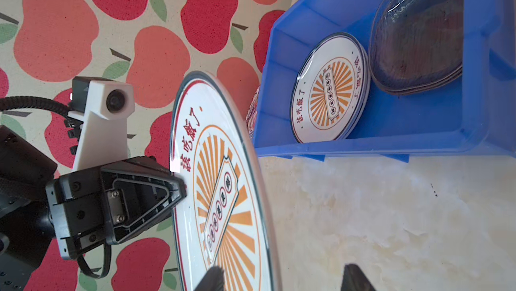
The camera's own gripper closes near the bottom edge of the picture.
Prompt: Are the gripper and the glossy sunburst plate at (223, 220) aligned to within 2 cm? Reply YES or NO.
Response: NO.

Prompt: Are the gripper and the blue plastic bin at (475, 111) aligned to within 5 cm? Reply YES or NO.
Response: NO.

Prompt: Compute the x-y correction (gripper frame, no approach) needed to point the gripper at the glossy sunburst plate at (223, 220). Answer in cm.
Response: 3.3 cm left, 3.0 cm down.

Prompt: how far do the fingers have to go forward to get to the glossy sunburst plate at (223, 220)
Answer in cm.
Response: 5.8 cm.

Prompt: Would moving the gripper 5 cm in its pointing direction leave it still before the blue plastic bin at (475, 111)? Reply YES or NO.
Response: YES.

